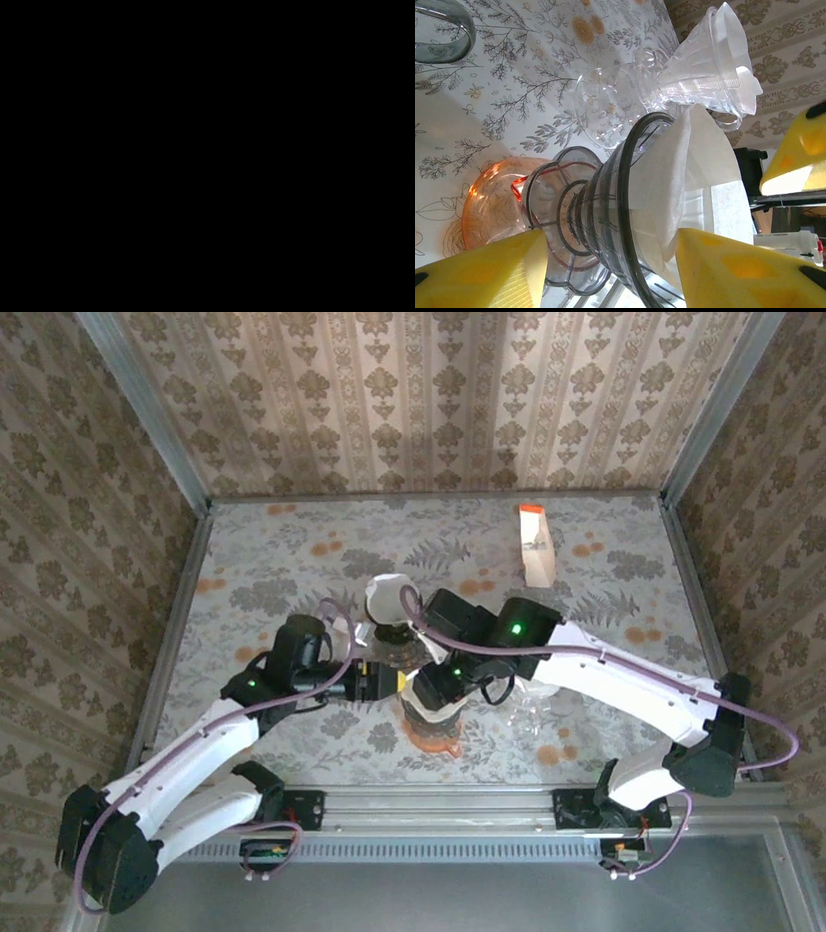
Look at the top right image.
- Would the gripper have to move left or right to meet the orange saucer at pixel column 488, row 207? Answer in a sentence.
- For the orange saucer at pixel column 488, row 207, it's left.
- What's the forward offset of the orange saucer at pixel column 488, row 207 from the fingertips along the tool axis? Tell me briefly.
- 4.3 in forward.
